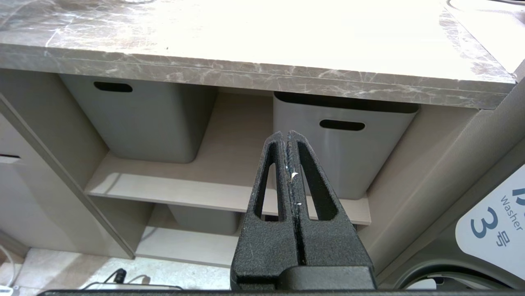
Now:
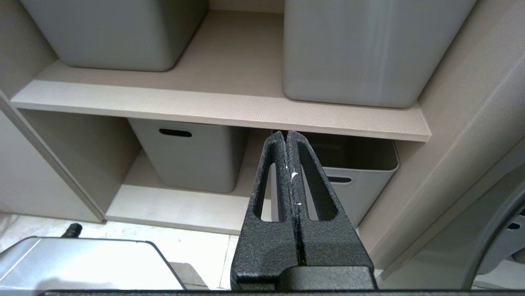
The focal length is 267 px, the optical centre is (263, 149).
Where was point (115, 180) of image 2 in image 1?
[140, 223]
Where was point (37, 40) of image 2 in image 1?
[102, 143]
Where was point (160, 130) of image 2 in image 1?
hidden
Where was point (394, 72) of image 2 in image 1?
[346, 182]
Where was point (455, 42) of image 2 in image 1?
[383, 169]
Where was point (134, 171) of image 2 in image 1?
[155, 216]
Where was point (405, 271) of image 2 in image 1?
out of view
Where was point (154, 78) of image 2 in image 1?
[182, 168]
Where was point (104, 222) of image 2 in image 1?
[133, 258]
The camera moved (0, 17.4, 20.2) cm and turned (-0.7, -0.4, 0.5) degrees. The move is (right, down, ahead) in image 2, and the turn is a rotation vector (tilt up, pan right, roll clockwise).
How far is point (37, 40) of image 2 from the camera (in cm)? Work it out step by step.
In image 1: (102, 143)
Lens distortion: small
Corrected for the turn = (102, 143) rotated by (0.7, 0.4, -0.5) degrees = (104, 141)
Disparity in y = 141 - 40 = 101 px
Pixels from centre = 141 - 149 = -8 px
Depth = (focal length · move down - pixels from centre · move ahead) / disparity = (267 · 17.4 - (-8) · 20.2) / 101 = (4645.8 - (-161.6)) / 101 = 4807.4 / 101 = 47.6 cm
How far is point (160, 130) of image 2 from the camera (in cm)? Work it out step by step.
In image 1: hidden, so can't triangulate
Depth ≈ 59.1 cm
